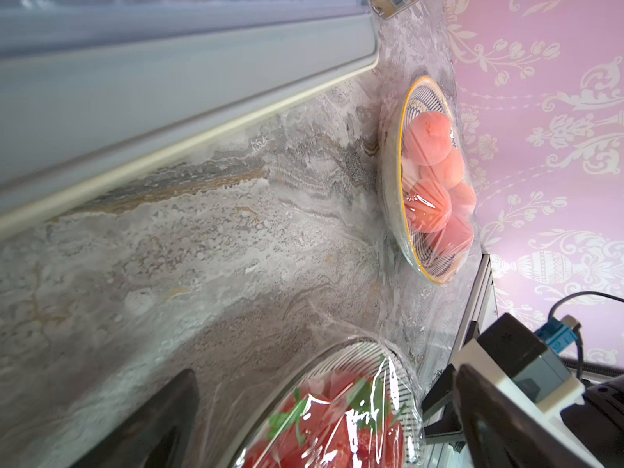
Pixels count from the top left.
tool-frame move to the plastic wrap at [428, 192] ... 9.2 centimetres to the right, 0.8 centimetres up, 16.6 centimetres forward.
